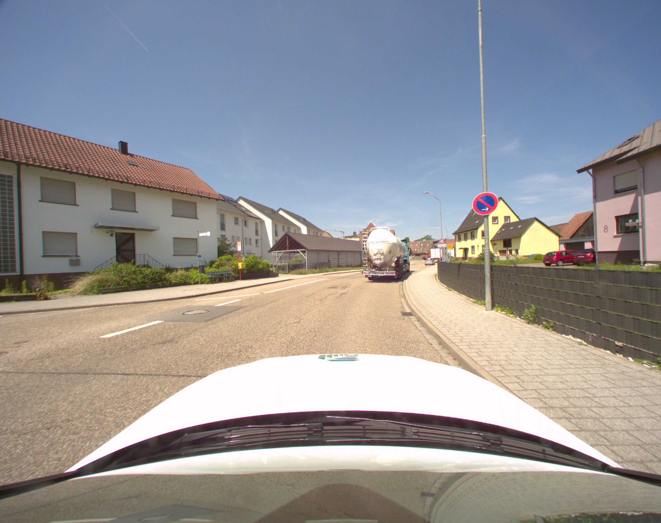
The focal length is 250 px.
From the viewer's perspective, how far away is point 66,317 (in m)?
7.03

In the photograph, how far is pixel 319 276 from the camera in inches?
943

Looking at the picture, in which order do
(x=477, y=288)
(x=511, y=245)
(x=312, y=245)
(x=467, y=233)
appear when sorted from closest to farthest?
(x=477, y=288) → (x=312, y=245) → (x=511, y=245) → (x=467, y=233)

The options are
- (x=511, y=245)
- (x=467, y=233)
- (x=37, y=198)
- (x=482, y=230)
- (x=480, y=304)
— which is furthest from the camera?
(x=467, y=233)

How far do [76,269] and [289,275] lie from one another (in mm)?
14151

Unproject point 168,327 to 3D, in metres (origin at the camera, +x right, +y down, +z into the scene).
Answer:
(-3.91, 1.57, 5.81)

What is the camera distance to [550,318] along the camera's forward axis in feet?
15.4

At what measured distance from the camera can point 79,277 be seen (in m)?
13.6

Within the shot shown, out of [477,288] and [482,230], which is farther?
[482,230]

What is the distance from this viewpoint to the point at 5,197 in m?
11.8

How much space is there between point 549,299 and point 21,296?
16850mm

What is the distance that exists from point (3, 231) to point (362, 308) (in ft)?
56.5

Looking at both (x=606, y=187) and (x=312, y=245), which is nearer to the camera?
(x=606, y=187)

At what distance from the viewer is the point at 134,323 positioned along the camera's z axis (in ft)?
20.4

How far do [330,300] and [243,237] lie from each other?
99.4 ft

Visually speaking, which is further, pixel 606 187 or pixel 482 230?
pixel 482 230

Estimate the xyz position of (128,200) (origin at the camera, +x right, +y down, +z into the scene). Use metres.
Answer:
(-13.11, -3.70, 15.66)

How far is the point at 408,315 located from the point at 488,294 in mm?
3659

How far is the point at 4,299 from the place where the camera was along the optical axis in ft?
30.5

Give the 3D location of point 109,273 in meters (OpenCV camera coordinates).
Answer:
(-11.21, 0.68, 12.26)

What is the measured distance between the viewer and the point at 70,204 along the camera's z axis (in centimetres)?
1358

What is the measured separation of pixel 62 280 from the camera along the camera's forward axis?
42.9ft

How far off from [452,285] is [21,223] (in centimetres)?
2088
